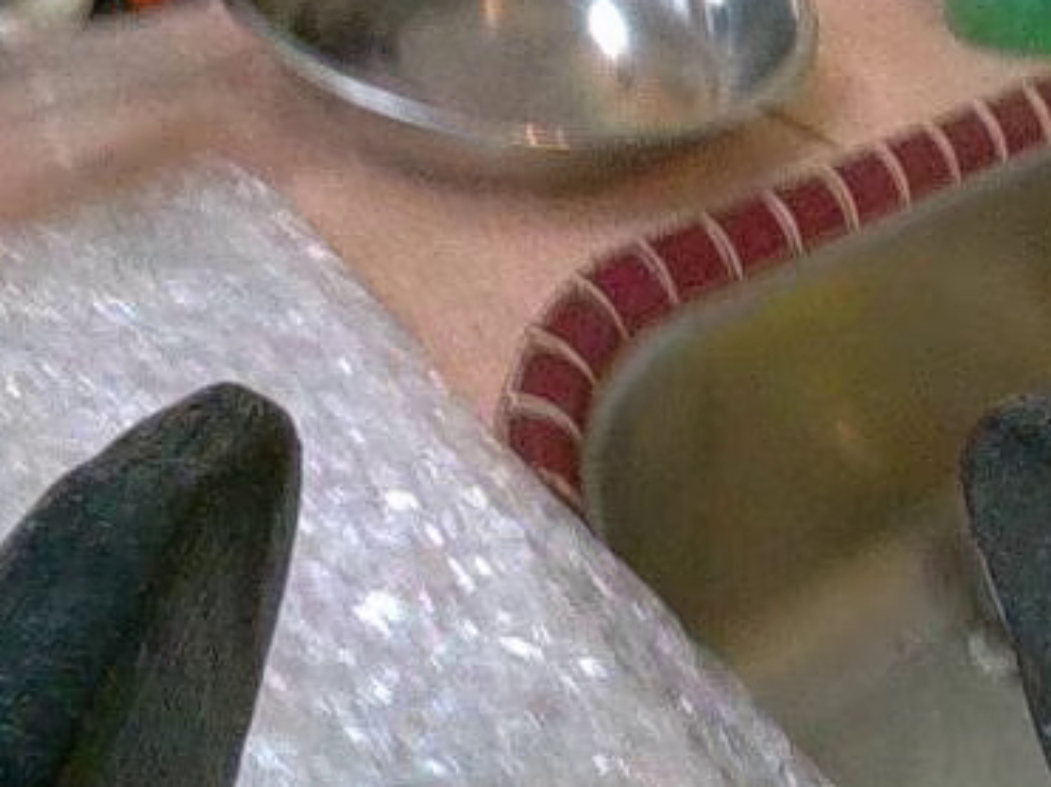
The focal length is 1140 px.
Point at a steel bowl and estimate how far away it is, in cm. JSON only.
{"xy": [548, 9], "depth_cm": 36.7}
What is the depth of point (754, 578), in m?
0.33
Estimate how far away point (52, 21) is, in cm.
25.8
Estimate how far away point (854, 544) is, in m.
0.35
